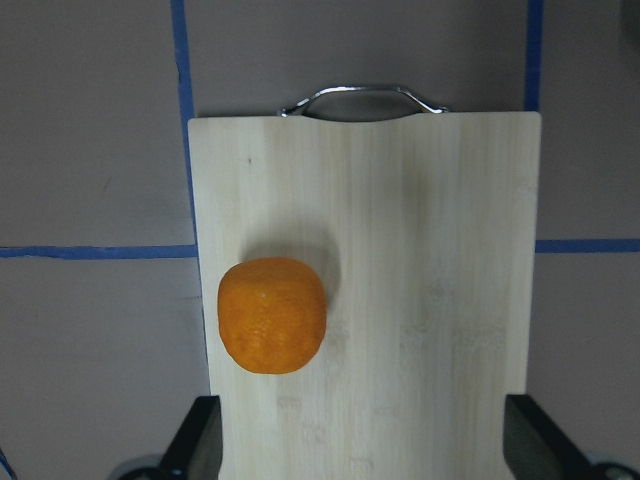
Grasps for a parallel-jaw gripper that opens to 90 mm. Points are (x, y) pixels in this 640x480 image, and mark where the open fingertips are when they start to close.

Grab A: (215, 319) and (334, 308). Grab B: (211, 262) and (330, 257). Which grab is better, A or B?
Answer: A

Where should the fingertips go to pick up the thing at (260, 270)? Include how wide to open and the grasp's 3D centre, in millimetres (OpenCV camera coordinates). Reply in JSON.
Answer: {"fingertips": [[209, 315], [340, 313]], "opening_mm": 87, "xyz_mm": [-32, 48, 304]}

